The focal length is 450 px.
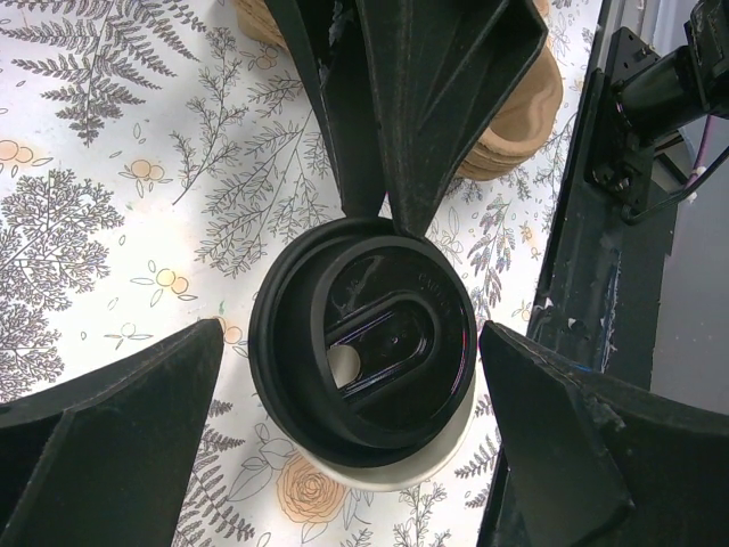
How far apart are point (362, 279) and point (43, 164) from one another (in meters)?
0.184

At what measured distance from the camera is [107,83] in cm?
24.0

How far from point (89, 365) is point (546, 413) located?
20.2cm

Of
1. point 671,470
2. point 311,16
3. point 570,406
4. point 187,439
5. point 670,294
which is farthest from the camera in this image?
point 670,294

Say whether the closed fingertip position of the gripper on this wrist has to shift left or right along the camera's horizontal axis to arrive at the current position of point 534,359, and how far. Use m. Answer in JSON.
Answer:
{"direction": "right", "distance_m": 0.045}

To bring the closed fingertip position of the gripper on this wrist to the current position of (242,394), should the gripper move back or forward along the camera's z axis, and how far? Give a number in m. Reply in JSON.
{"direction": "forward", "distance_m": 0.085}

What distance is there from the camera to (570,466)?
8.9 cm

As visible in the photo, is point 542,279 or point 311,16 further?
point 542,279

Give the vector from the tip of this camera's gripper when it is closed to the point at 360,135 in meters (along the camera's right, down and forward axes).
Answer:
(0.003, -0.069, 0.012)

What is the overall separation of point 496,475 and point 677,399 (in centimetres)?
20.1

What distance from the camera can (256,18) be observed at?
0.235 meters

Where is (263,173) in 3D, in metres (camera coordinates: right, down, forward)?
(-0.055, -0.062, 0.265)

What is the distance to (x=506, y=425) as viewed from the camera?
0.125 m

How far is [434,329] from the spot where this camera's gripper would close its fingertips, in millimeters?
29

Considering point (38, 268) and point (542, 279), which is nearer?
point (38, 268)

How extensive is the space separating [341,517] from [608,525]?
0.194 metres

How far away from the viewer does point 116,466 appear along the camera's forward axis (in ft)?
0.280

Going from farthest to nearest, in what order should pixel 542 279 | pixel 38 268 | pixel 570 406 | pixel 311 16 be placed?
1. pixel 542 279
2. pixel 38 268
3. pixel 311 16
4. pixel 570 406

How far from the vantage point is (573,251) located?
36.1 centimetres

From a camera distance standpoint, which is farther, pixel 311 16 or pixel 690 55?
pixel 690 55

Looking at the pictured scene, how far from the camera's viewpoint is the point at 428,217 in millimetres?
152

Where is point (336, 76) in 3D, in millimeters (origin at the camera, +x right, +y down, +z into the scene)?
(-6, -67, 149)

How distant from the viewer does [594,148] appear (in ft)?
1.281

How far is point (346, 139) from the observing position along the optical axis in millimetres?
158

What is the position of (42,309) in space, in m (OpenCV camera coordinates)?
(-0.147, 0.015, 0.207)

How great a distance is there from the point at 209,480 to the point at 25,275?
0.430 ft

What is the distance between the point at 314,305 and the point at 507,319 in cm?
22.0
